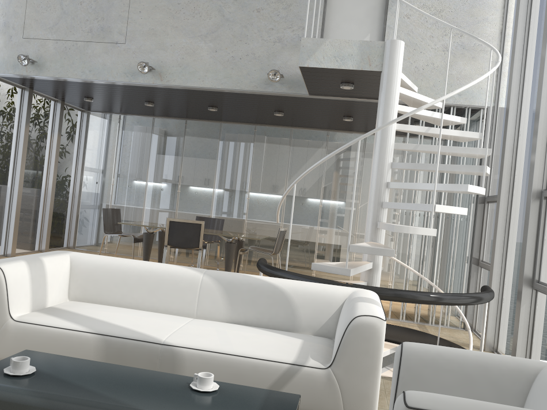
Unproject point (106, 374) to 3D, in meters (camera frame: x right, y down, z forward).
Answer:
(-0.78, 0.79, 2.39)

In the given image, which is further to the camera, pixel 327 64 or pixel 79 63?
pixel 79 63

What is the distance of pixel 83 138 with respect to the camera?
32.3 ft

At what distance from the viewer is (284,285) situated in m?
3.72

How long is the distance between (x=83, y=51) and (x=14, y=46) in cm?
105

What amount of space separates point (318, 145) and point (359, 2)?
10.2 feet

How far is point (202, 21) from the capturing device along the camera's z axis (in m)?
6.69

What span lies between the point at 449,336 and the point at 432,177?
1.89 metres

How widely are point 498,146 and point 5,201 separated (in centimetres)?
713

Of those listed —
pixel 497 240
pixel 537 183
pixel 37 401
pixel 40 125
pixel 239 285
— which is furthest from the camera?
pixel 40 125

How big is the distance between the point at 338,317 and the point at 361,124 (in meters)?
5.15

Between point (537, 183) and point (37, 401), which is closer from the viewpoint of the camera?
point (37, 401)

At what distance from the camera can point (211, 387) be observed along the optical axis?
2334 millimetres

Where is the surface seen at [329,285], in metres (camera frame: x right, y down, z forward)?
(0.41, 0.59, 3.76)

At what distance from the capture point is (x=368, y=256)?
5.05 meters

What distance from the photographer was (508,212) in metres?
5.22

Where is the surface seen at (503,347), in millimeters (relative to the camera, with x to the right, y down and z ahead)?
(2246, 1392, 5037)

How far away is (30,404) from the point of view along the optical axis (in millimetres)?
2076

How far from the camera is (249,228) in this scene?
9.34 m

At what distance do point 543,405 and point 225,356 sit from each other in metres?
1.69

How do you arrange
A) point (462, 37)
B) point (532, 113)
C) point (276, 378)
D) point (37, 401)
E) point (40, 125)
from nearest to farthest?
point (37, 401) < point (276, 378) < point (532, 113) < point (462, 37) < point (40, 125)

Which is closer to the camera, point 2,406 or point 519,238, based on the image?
point 2,406

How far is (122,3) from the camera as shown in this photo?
6.86 meters
